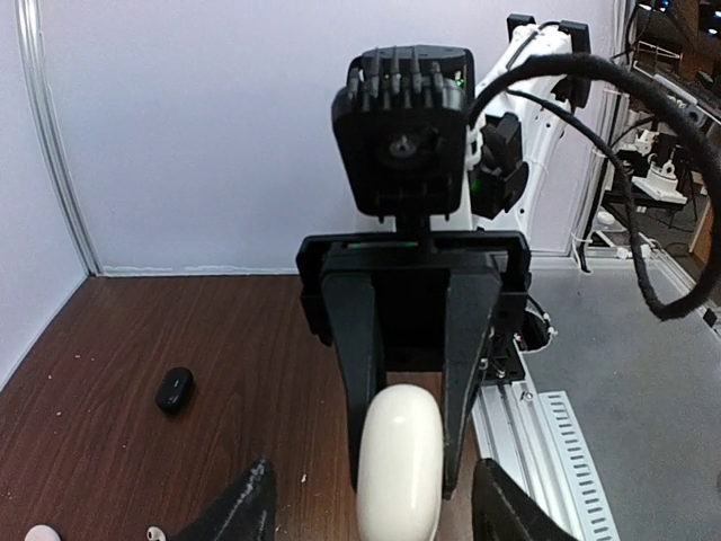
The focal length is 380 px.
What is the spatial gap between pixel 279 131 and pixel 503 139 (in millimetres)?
412

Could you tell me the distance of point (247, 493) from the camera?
0.072 metres

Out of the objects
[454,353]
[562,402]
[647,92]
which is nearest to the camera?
[647,92]

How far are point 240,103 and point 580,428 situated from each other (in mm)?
659

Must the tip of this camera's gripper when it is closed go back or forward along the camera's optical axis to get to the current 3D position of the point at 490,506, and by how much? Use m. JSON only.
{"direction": "back", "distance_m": 0.018}

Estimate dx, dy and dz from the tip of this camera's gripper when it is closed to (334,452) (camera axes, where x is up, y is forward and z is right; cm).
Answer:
(-12.7, 27.8, -3.9)

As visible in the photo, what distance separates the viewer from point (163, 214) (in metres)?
0.637

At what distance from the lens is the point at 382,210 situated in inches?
4.89

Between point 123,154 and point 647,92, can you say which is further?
point 123,154

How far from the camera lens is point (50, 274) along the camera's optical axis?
559 millimetres

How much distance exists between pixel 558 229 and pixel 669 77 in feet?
1.157

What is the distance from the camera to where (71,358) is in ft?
1.507

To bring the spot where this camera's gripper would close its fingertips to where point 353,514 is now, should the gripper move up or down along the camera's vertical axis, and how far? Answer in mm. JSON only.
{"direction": "down", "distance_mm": 168}

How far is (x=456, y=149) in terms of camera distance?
0.098 m

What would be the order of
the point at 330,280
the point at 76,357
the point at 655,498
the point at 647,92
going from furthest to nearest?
the point at 76,357
the point at 655,498
the point at 330,280
the point at 647,92

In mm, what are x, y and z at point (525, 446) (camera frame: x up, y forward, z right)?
(-180, 364, 169)

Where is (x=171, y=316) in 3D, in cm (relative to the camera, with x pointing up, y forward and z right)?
(-5.5, 54.9, -31.7)

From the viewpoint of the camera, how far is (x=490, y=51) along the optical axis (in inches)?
19.01

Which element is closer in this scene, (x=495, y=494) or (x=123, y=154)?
(x=495, y=494)

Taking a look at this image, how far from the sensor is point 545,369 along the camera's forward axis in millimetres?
455

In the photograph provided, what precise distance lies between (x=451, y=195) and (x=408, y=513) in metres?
0.092

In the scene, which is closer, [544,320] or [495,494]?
[495,494]

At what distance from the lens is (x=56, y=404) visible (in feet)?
1.273

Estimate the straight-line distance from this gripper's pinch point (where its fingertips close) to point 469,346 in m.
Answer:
0.054

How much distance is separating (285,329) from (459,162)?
1.509ft

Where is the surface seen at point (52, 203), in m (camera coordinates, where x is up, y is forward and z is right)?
(0.155, 0.557, -0.628)

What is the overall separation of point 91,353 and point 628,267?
3.228 feet
